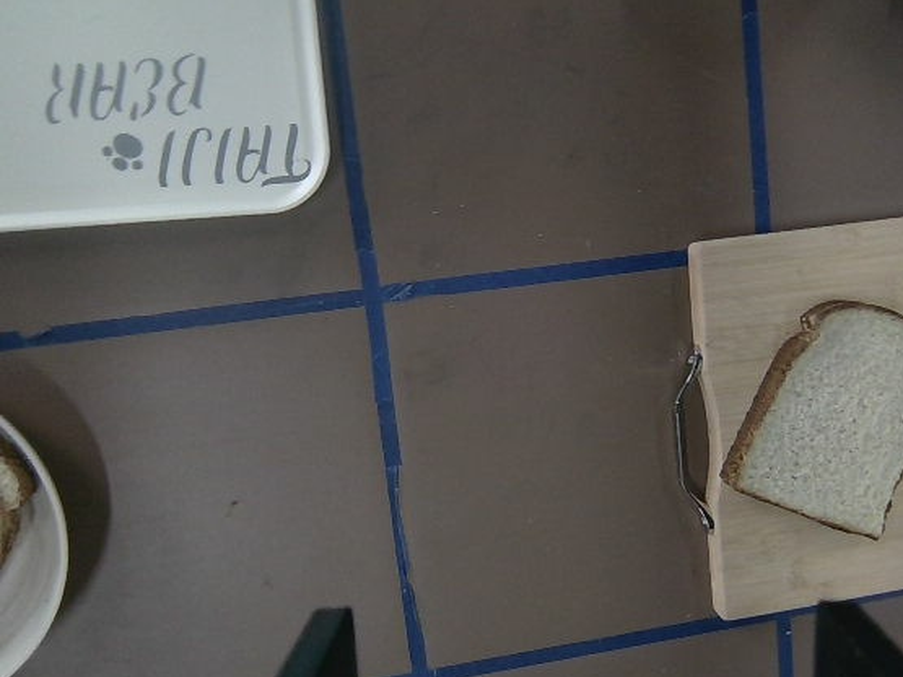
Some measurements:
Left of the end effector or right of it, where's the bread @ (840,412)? Going by the photo, right.
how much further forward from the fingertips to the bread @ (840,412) Approximately 0.292 m.
